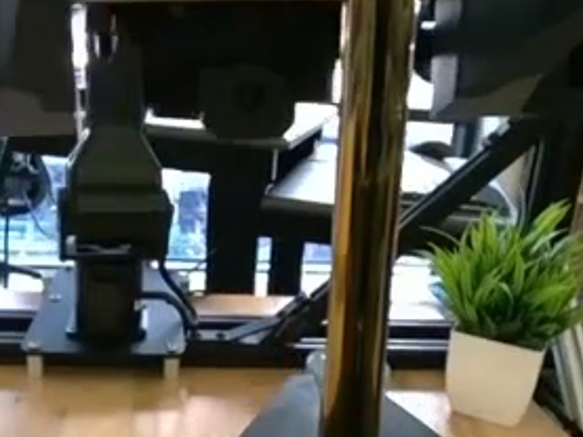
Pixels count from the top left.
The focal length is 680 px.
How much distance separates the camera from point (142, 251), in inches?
20.9
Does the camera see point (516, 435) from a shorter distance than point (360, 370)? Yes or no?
No
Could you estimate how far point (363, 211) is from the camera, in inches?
2.9
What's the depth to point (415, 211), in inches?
22.7
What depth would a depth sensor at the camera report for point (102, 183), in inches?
19.8
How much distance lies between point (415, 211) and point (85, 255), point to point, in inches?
10.6
